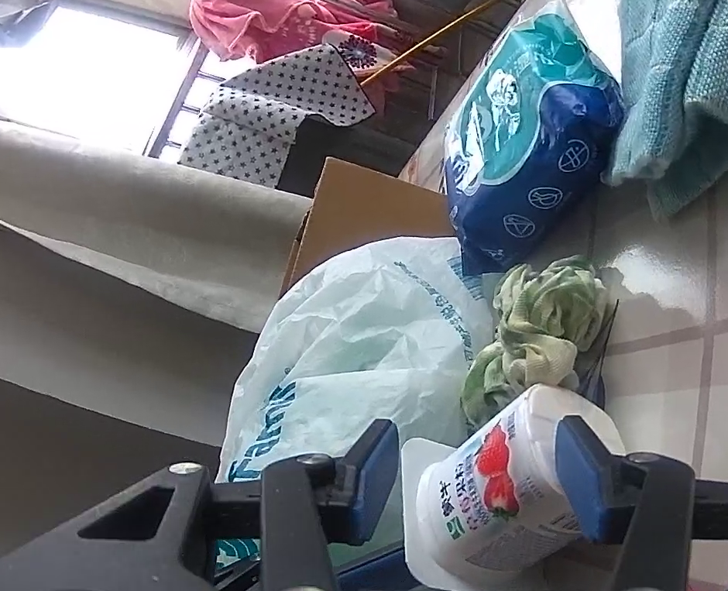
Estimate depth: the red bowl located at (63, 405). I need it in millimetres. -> no red bowl in view
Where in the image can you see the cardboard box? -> (369, 212)
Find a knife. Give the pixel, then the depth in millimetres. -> no knife in this image
